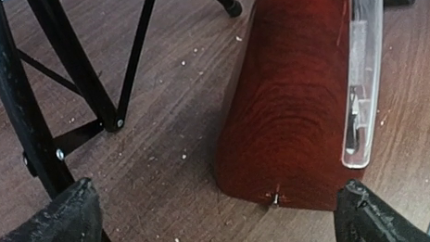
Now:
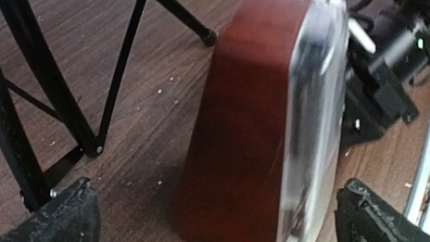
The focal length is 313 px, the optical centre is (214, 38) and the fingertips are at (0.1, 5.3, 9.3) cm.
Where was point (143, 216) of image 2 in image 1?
[166, 192]
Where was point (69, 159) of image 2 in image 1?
[88, 135]
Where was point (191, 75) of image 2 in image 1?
[215, 46]
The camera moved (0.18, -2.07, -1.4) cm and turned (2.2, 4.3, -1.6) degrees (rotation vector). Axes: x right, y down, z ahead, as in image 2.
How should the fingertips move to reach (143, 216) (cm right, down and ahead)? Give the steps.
In image 1: (166, 192)
Lens distortion: too large to triangulate
Depth by eye ~ 22.8 cm
Right of the camera ~ -5.9 cm
Down from the camera ~ 14.9 cm
Offset = (right, down, depth) - fingertips = (-5.9, 14.9, 22.8) - (0.1, 5.3, 9.3) = (-6.0, 9.6, 13.5) cm
Would closing now pinch that exact spot? no
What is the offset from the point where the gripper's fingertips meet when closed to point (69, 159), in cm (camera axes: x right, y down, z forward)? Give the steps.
In image 1: (88, 135)
Lens distortion: too large to triangulate
Depth by eye ~ 20.1 cm
Right of the camera ~ -10.7 cm
Down from the camera ~ 8.9 cm
Offset = (right, down, depth) - fingertips = (-10.7, 8.9, 20.1) - (0.1, 5.3, 9.3) = (-10.8, 3.6, 10.8) cm
Would closing now pinch that exact spot? no
